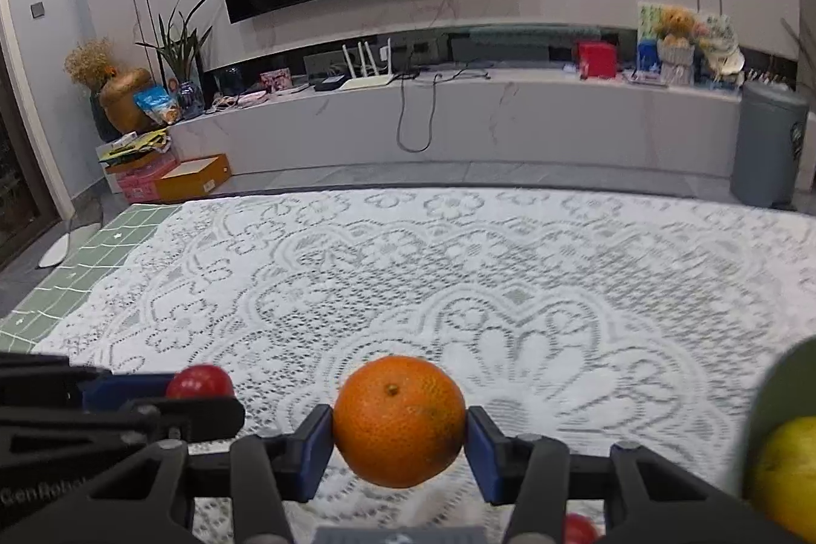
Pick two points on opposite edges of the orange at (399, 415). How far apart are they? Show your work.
Physical span ≈ 4.0 cm
Opposite edges: (399, 356), (399, 487)
Apparent span = 487 − 356 = 131 px
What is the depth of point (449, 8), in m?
1.47
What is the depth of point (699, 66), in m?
1.26
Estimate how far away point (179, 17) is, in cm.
168.4
